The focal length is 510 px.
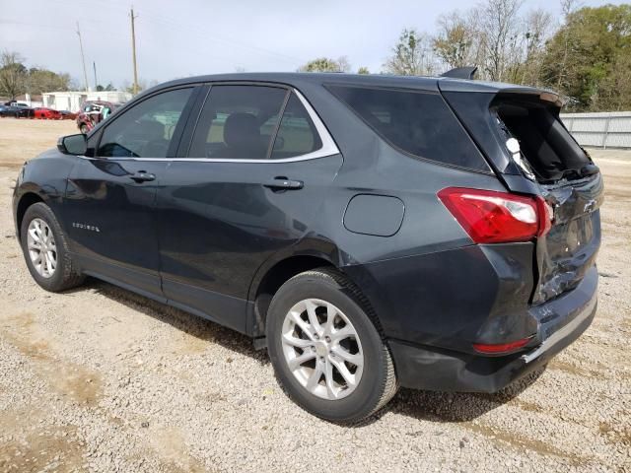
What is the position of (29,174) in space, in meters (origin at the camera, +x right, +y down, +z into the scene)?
(-2.44, -0.52, 4.36)

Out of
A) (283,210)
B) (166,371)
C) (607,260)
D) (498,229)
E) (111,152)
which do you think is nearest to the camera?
(498,229)

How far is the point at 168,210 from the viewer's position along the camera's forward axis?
3176 millimetres

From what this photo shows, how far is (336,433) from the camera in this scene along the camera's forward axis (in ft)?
8.52

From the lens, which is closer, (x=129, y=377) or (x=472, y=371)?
(x=472, y=371)

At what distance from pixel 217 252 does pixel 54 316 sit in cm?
179

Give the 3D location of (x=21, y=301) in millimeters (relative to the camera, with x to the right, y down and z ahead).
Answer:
(-2409, 529, 4195)

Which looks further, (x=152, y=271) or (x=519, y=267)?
(x=152, y=271)

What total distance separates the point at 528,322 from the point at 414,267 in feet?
1.79

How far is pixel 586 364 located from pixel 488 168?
1868 mm

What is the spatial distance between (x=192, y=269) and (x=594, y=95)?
39.9 metres

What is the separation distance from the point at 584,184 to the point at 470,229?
3.08ft

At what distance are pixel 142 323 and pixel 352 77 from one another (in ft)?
7.78

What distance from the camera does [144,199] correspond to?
3332 mm

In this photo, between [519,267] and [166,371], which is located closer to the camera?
[519,267]

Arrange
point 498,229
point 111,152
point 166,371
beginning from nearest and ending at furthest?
point 498,229 < point 166,371 < point 111,152

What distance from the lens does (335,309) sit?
2516 mm

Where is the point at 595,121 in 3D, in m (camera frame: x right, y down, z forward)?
(13.90, -5.69, 25.41)

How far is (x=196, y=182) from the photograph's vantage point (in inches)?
120

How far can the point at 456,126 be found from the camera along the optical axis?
7.52ft

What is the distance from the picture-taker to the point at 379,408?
2.50 m

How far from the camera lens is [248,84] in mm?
3102

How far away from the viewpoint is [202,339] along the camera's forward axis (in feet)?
11.8
